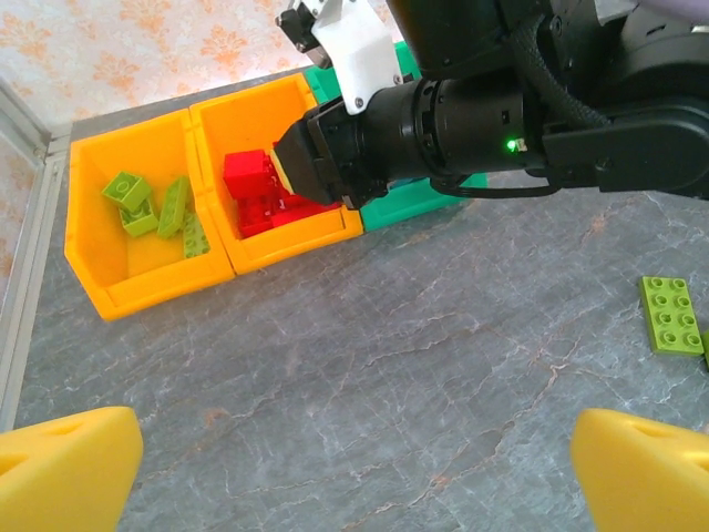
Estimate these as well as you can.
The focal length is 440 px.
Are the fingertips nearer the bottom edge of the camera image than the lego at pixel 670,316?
yes
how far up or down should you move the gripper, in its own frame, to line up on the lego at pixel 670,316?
down: 108 mm
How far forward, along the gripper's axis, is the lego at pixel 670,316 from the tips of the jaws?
220 mm
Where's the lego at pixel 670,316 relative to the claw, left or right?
right
